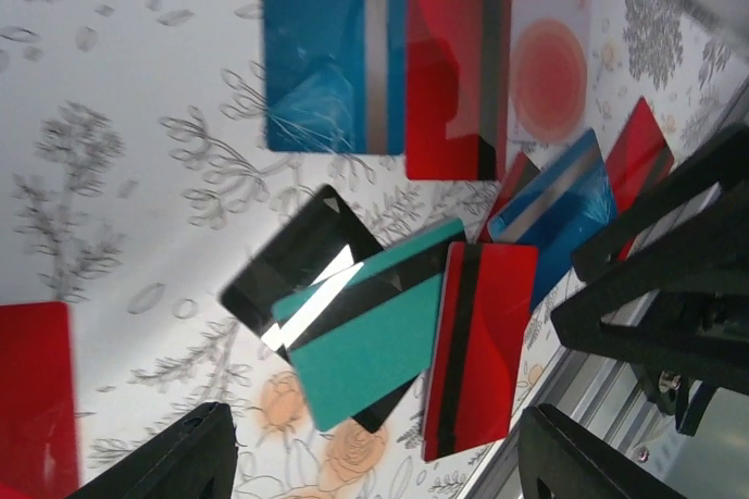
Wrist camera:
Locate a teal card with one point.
(374, 326)
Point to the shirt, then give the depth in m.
I can't tell, because I don't see any shirt.
